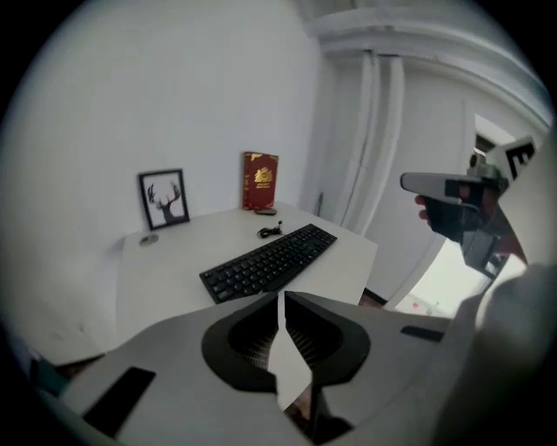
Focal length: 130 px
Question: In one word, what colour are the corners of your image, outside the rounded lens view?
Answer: Black

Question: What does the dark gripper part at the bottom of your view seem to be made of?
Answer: It seems to be made of black plastic or rubber.

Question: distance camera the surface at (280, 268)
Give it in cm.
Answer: ~29.1 cm

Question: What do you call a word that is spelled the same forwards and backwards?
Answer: A word that reads the same in both directions is called a palindrome.

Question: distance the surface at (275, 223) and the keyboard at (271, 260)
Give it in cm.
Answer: ~24.9 cm

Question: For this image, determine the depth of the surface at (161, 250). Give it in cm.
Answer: ~29.3 cm

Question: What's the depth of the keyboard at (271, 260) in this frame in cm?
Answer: ~30.9 cm

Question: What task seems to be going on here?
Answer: Someone seems to be using hand-held grippers to handle or arrange items on a white desk.

